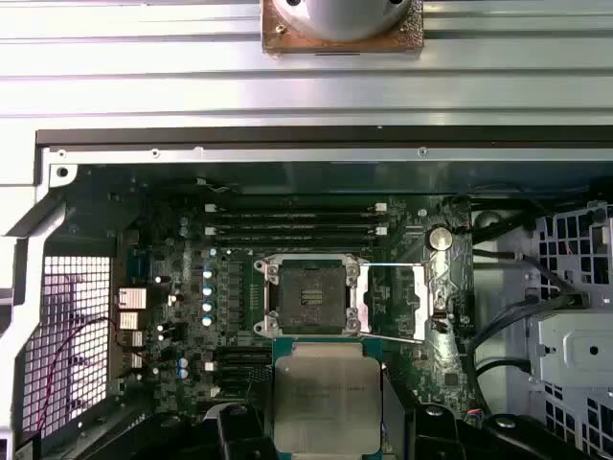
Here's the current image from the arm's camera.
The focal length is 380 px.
**Question:** Please tell me the depth of the spot at x=282, y=380 as seen from the camera. Report lengths in mm. Digits only.
**Answer:** 153

**Question:** For this image, is the camera closer to the spot at x=92, y=325 or not, when compared with the spot at x=408, y=136? Write 1 for yes and 0 for no.
**Answer:** 0

**Question:** Estimate the real-world distance between the spot at x=65, y=311 and the spot at x=92, y=325. Report lengths in mm. Digits only.
**Answer:** 35

**Question:** Give me the range from the camera to the spot at x=178, y=29. Report lengths in mm. Digits only.
**Answer:** 373

**Question:** So how far away from us is the spot at x=282, y=269 in this picture (mm)? Digits only.
**Answer:** 337

